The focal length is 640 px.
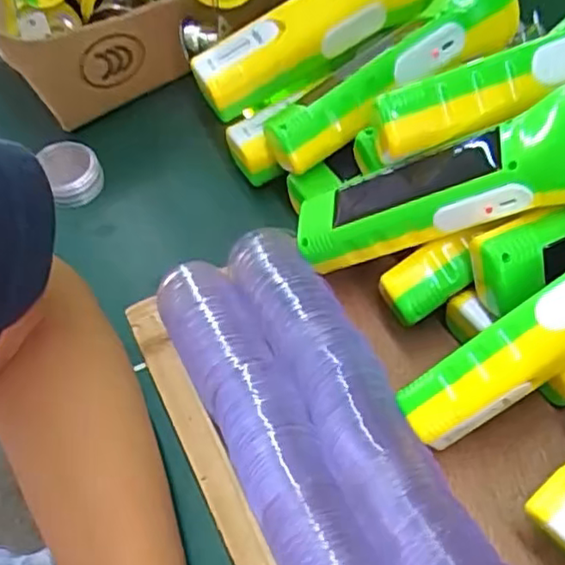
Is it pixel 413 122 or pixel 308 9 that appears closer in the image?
pixel 413 122

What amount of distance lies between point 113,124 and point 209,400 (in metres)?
0.257

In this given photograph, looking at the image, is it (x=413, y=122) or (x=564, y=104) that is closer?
(x=564, y=104)

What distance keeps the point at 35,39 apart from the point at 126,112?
75 millimetres

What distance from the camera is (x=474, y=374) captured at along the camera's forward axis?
0.978 feet

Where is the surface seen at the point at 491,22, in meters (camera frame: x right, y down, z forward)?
(0.124, -0.147, 0.413)

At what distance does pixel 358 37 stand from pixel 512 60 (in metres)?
0.139

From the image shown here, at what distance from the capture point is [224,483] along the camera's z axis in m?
0.312

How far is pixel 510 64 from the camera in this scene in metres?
0.341

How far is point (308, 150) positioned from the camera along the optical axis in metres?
0.408

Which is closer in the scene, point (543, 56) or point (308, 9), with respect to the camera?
point (543, 56)

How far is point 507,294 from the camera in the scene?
0.326m

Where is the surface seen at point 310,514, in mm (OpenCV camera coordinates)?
(13, 106, 278)

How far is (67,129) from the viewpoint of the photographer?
0.491 meters

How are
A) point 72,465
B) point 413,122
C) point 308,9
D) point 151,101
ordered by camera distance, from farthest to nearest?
1. point 151,101
2. point 308,9
3. point 413,122
4. point 72,465

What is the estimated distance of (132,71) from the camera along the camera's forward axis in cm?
49.1

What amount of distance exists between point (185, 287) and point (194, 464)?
99mm

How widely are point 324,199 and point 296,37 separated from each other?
5.18 inches

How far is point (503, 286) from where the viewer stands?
324 mm

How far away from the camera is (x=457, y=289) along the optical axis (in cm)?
34.9

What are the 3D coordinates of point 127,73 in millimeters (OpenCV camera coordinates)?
(-106, -138, 490)

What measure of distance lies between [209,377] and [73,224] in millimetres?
179

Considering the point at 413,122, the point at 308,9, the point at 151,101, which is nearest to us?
the point at 413,122
